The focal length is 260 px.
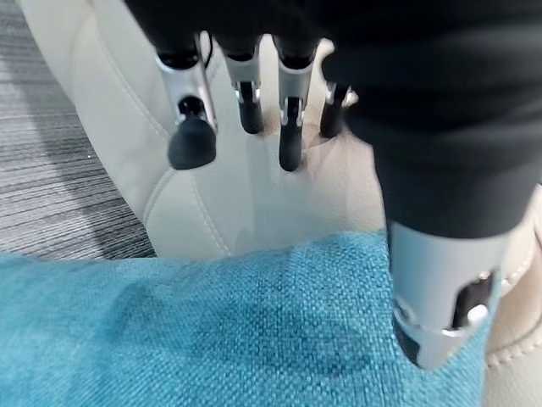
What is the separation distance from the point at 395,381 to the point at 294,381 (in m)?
0.036

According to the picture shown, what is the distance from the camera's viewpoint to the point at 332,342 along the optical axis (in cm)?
10.5

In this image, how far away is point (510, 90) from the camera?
1.63 inches

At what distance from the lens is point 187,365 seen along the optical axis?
113 millimetres

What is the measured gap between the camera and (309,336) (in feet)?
0.350

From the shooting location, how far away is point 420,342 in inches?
3.01

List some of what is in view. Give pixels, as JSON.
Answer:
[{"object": "sofa", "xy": [254, 203]}, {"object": "cushion", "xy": [212, 331]}]

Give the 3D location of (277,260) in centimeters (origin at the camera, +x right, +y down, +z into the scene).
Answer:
(0.0, 2.1, 13.3)

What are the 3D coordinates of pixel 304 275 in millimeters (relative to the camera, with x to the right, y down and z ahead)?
(13, 26, 124)

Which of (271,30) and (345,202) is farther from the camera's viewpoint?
(345,202)

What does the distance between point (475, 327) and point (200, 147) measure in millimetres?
112

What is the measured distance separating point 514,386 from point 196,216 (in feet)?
0.751

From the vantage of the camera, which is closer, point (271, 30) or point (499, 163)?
point (499, 163)

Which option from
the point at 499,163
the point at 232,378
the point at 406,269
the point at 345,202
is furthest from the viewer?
the point at 345,202

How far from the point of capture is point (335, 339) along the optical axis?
4.15 inches

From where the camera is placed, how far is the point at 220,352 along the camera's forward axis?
0.110 m

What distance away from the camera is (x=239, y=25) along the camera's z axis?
0.229 feet

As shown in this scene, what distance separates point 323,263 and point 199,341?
0.214 ft
